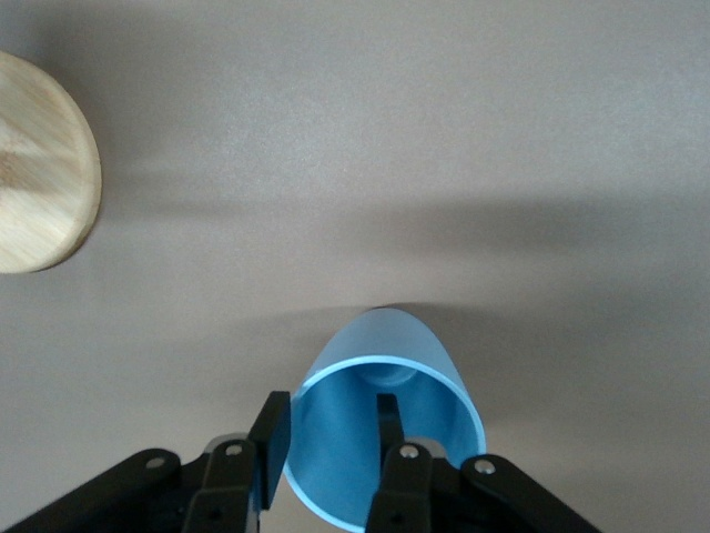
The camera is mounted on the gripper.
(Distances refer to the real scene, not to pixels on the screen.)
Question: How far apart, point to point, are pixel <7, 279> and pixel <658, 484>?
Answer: ~43.8 cm

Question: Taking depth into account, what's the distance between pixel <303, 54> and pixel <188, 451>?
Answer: ~26.4 cm

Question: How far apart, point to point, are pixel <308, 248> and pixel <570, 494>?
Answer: ~23.0 cm

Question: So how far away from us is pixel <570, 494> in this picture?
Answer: ~27.4 cm

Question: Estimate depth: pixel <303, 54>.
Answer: ~23.4 cm

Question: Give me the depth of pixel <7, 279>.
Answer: ~27.9 cm

